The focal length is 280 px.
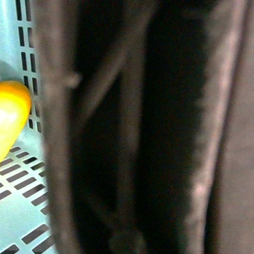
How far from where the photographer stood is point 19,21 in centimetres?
28.3

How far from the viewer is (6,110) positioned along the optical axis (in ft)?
0.888

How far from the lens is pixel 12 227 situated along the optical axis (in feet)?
0.790

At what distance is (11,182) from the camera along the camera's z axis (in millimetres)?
286

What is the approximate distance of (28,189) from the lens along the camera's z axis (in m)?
0.280

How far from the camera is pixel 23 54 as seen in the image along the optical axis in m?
0.295
